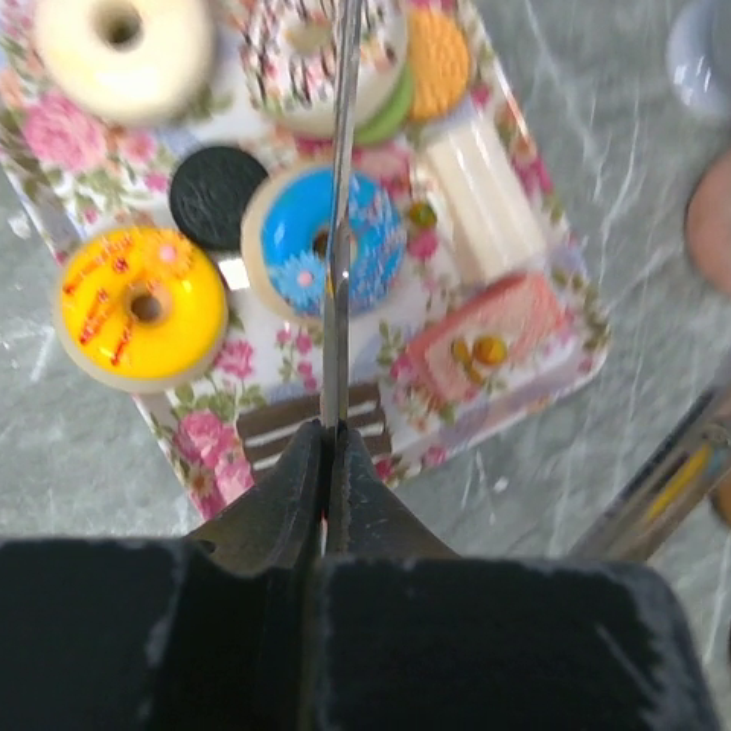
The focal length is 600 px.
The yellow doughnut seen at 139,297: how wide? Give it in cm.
Approximately 6.5 cm

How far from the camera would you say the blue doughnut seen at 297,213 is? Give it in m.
Approximately 0.234 m

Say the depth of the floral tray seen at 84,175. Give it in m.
Approximately 0.260 m

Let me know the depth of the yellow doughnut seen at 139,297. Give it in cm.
Approximately 24.5 cm

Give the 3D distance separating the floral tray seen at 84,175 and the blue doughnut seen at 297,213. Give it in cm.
Approximately 10.3 cm

